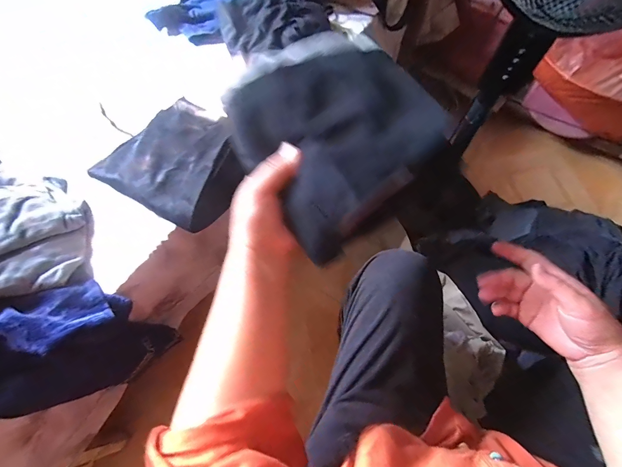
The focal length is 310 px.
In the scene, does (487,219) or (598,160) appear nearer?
(487,219)

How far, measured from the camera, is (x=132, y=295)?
0.523 m

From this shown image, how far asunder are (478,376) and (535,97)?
0.915 metres

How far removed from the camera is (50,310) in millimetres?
446

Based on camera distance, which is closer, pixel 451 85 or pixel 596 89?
pixel 596 89

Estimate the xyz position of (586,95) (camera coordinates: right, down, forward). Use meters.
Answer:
(0.731, -0.365, 0.826)

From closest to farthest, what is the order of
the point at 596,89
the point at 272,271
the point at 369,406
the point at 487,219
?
the point at 272,271
the point at 369,406
the point at 596,89
the point at 487,219

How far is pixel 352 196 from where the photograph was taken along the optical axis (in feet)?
1.028

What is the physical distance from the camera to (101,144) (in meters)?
0.642

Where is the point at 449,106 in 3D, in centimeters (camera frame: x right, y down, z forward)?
(52.6, -48.3, 118.2)

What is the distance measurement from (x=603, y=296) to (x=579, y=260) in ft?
0.315

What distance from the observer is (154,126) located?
22.63 inches

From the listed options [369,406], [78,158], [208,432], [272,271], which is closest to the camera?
[208,432]

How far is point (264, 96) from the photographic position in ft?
1.040

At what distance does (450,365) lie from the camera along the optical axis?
0.732m

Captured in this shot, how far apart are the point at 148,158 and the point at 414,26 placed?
91.7 centimetres

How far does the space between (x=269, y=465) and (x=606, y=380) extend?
1.209ft

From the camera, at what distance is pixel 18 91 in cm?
70.3

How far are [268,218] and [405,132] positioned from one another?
0.569 ft

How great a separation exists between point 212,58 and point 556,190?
3.857 feet

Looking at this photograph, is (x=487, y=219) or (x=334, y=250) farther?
(x=487, y=219)

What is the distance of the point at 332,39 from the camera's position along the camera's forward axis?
35.3cm

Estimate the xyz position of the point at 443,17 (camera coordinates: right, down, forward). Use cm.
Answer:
(40.3, -65.9, 94.9)
